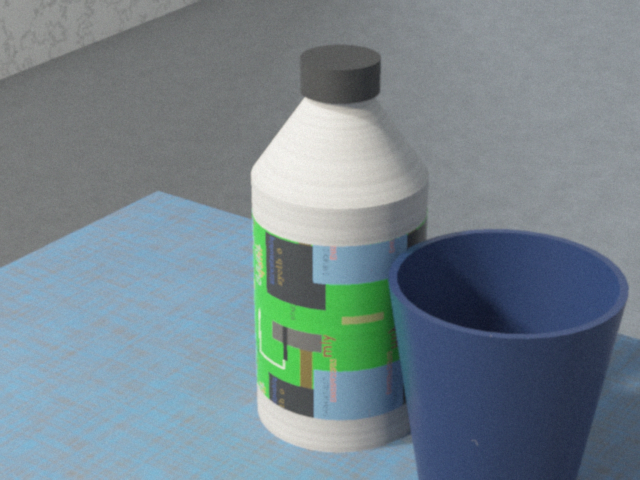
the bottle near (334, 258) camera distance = 51 cm
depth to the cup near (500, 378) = 47 cm
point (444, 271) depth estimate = 53 cm
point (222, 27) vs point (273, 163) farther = point (222, 27)
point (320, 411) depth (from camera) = 54 cm
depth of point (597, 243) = 281 cm
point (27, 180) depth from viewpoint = 311 cm
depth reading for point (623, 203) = 299 cm
